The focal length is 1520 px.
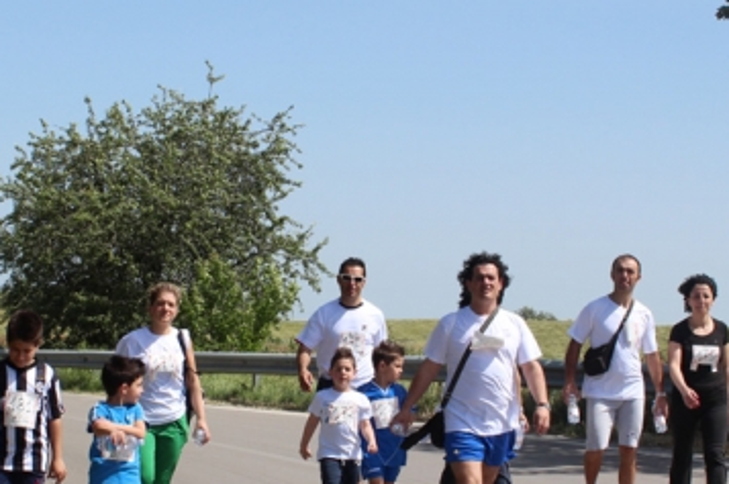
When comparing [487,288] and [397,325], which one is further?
[397,325]

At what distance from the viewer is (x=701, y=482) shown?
13704 mm

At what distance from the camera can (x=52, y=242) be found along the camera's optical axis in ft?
139

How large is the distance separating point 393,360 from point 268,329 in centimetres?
2576

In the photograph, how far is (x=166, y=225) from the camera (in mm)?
43192

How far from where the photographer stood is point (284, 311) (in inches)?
1444

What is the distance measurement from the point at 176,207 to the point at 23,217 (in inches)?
175

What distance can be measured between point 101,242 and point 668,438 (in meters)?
27.0

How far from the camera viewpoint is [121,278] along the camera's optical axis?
140ft

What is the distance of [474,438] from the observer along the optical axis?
367 inches

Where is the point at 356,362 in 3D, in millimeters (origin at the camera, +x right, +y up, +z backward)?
(-58, -842, -10617)

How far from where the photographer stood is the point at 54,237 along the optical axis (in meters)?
42.3

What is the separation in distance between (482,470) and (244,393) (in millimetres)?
16046

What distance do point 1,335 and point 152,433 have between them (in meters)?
46.8

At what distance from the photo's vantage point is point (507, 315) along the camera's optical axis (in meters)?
9.67

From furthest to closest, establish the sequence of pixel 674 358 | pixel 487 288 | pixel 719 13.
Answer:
pixel 719 13
pixel 674 358
pixel 487 288

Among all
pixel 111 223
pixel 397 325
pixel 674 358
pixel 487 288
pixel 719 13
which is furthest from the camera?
pixel 397 325

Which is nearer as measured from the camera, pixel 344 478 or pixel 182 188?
pixel 344 478

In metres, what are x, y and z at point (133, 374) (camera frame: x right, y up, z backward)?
(-1.27, -0.73, -8.27)

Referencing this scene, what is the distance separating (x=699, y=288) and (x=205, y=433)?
13.4ft

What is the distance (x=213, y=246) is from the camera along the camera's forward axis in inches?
1727

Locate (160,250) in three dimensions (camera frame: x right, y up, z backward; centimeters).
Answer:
(-581, -23, -4298)

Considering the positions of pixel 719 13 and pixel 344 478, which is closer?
pixel 344 478
